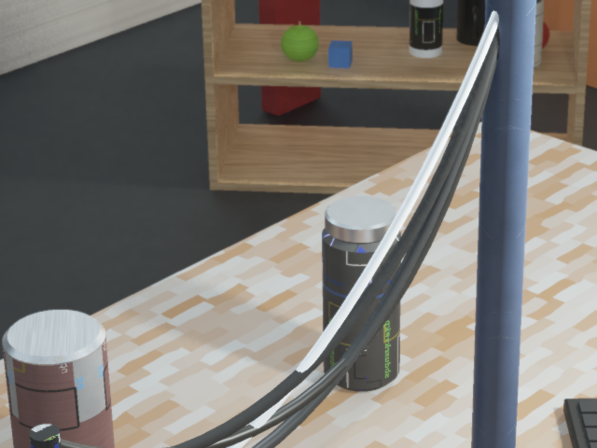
State how much farther from the camera the spot at <188, 88> is than the spot at <334, 245>. Roughly is fine.
Answer:
8 ft
State how much farther from the camera the spot at <557, 24> is than the jar at <340, 273>. Roughly is fine.
Answer:
7 ft
State how much farther from the camera the spot at <458, 78> is than the spot at <60, 341>. Roughly is fine.
Answer:
6 ft
From the camera, how far is the spot at <107, 422>? Roughly is fine.
Answer:
4 ft
distance from the spot at <60, 341> to the spot at <458, 78>? Roughly is fine.
Answer:
6 ft
Tell me the distance from the camera to the spot at <484, 421>. Roughly is fine.
Answer:
3 ft
